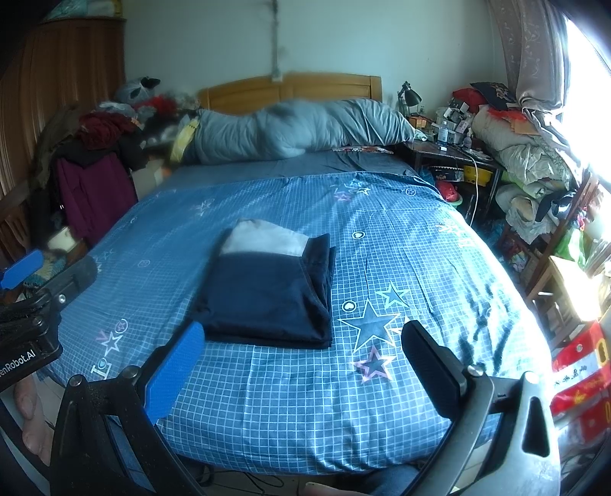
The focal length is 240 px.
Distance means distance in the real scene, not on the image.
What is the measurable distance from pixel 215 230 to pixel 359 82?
1.646 metres

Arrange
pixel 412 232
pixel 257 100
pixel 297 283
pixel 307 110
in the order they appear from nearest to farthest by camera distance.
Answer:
pixel 297 283 < pixel 412 232 < pixel 307 110 < pixel 257 100

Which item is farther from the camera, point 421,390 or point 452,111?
point 452,111

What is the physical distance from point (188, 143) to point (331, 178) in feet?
3.482

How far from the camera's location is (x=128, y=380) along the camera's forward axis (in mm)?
60

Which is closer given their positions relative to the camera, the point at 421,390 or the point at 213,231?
the point at 421,390

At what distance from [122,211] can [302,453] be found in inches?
61.11

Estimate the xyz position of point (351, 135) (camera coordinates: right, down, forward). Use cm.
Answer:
(28.2, -75.1, 126.0)

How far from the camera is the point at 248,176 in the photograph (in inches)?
43.10

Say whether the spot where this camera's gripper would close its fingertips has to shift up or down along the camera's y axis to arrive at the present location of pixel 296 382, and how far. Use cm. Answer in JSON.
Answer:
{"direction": "down", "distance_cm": 15.4}

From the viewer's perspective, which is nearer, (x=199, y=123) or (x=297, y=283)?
(x=297, y=283)

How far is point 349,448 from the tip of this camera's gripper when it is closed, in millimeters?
262

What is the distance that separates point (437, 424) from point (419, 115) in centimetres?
203.5

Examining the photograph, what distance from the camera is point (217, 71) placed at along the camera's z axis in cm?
139.8

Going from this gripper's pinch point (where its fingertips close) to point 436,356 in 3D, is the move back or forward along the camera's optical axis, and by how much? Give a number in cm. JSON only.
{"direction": "back", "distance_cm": 5.2}

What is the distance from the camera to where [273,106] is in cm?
126.3

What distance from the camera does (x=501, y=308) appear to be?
15.31 inches

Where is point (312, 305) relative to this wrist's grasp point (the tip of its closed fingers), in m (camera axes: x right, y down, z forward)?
(0.015, 0.047, 0.307)

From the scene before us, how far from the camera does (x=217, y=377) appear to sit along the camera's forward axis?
1.121ft

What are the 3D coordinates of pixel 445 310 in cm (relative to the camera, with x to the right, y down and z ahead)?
(29.2, 10.2, 41.8)

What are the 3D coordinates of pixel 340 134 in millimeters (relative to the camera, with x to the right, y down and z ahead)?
(217, -749, 1260)

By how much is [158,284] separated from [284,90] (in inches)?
67.40

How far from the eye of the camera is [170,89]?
4.655 ft

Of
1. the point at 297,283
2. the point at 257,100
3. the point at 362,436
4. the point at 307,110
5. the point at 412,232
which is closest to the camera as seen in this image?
the point at 362,436

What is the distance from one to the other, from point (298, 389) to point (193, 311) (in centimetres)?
24.8

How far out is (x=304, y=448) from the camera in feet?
0.825

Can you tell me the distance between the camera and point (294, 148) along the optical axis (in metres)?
1.248
